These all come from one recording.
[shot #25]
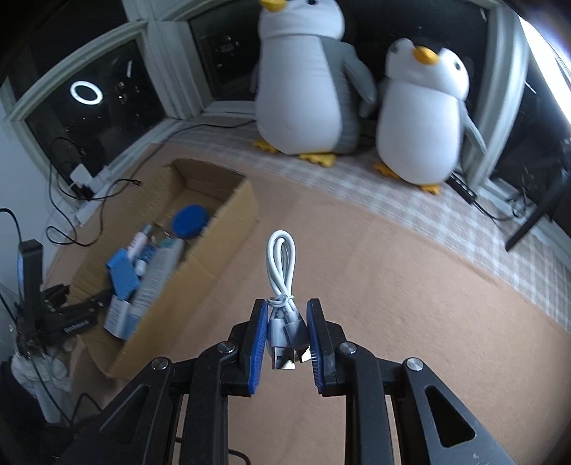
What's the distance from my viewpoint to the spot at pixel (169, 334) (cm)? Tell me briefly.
Around 19.0 centimetres.
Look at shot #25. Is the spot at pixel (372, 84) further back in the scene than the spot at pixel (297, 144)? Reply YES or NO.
NO
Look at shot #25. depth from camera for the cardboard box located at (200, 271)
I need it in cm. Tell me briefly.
That's 20.3 centimetres.
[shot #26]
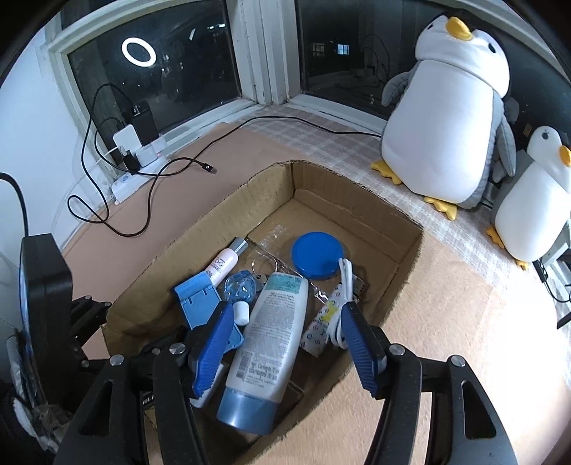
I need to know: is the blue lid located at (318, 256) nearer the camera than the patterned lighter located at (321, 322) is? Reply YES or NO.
NO
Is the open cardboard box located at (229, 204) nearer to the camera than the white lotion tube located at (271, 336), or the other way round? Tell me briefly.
The white lotion tube is the nearer one.
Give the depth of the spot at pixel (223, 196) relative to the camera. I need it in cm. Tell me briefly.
It's about 29.3 centimetres away.
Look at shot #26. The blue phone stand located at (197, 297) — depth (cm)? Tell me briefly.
18.1 centimetres.
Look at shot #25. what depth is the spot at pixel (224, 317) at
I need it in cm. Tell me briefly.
About 21.2 centimetres from the camera.
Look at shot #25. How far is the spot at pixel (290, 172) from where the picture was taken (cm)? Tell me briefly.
Roughly 31.4 centimetres from the viewpoint.
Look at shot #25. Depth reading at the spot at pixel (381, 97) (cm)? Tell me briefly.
Looks like 21.7 centimetres.
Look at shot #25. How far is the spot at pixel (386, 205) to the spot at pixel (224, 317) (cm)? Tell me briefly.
Close to 23.4 centimetres.
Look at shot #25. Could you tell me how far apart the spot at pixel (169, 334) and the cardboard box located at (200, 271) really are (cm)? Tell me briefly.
roughly 7.5 centimetres
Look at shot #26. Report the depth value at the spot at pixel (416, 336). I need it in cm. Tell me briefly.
About 17.3 centimetres from the camera.
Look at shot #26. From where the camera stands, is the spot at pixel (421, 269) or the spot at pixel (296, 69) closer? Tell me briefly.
The spot at pixel (421, 269), by the look of it.
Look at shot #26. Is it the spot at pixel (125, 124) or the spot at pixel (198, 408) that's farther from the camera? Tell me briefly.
The spot at pixel (125, 124) is the more distant one.
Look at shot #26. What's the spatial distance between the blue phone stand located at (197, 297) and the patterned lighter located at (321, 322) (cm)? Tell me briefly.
About 11.1 centimetres, straight-line.
